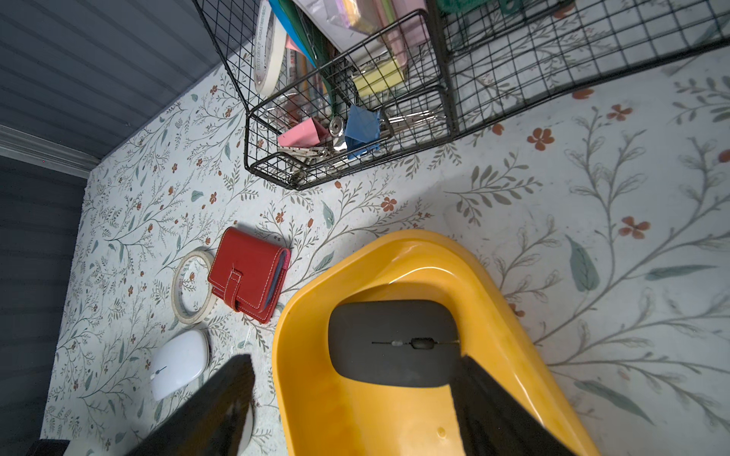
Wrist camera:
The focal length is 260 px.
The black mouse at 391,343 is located 0.11 m from the end effector's fingertips.
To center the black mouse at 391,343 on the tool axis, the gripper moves 0.03 m to the right and 0.08 m down.
